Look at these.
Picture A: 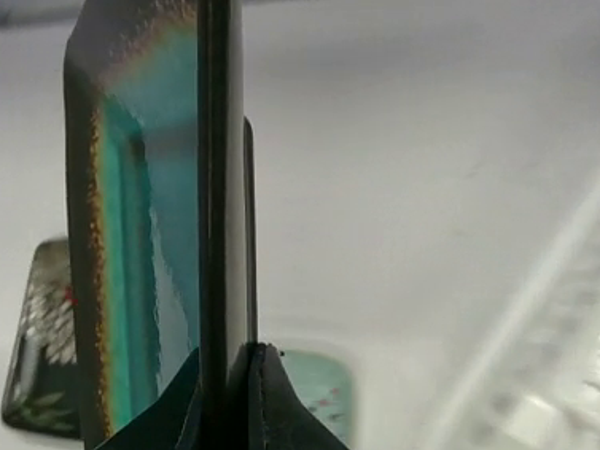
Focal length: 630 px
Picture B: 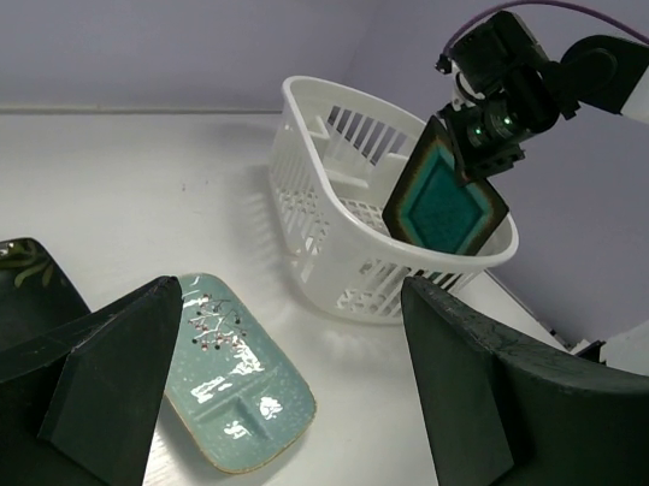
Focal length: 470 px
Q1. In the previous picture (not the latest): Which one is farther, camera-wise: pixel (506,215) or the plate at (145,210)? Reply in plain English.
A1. Pixel (506,215) is more distant.

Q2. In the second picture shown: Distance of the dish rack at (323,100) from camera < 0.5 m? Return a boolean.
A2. False

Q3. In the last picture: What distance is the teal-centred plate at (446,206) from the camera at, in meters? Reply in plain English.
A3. Roughly 0.634 m from the viewpoint.

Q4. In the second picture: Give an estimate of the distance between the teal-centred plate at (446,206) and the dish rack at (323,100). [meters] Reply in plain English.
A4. roughly 0.269 m

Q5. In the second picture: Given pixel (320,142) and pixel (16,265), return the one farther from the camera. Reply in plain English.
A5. It would be pixel (320,142).

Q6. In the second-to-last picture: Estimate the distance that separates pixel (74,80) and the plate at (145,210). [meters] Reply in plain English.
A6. Roughly 0.072 m in a straight line.

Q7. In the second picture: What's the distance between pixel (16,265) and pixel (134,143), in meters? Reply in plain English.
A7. Around 0.310 m, point to point.

